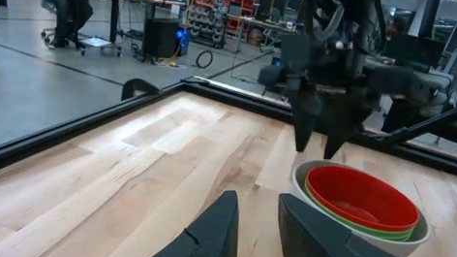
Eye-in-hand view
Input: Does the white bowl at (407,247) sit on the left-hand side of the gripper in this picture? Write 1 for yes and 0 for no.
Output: 0
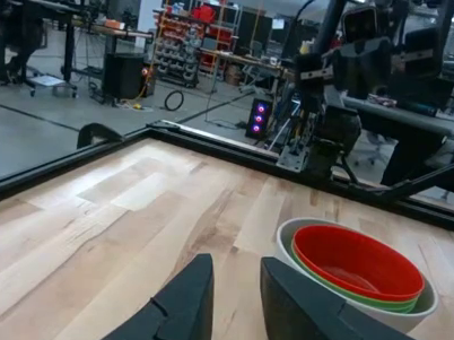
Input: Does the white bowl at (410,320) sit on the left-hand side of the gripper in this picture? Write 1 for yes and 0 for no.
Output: 0
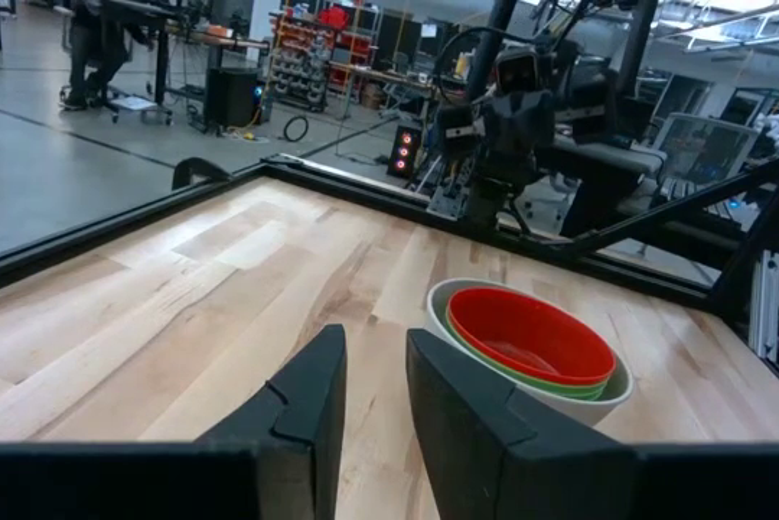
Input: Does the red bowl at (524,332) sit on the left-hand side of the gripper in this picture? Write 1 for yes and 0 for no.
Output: 0
